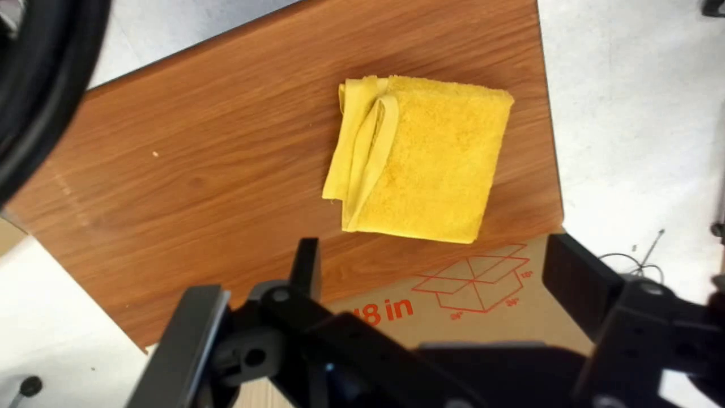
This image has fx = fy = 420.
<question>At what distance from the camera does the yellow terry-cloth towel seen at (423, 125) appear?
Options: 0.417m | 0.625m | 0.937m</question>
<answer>0.417m</answer>
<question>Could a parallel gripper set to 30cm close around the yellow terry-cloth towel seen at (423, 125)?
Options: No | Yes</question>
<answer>Yes</answer>
